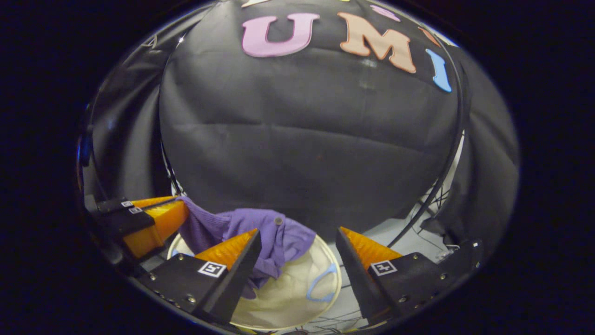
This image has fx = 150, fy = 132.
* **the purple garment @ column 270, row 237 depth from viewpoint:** 369 millimetres
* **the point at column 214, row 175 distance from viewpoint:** 508 millimetres
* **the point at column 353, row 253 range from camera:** 92 millimetres
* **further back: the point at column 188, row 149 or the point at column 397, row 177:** the point at column 397, row 177
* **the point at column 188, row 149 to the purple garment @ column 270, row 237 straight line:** 449 millimetres
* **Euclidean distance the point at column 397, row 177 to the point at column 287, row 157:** 506 millimetres
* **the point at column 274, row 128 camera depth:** 446 millimetres
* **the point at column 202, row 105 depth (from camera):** 356 millimetres
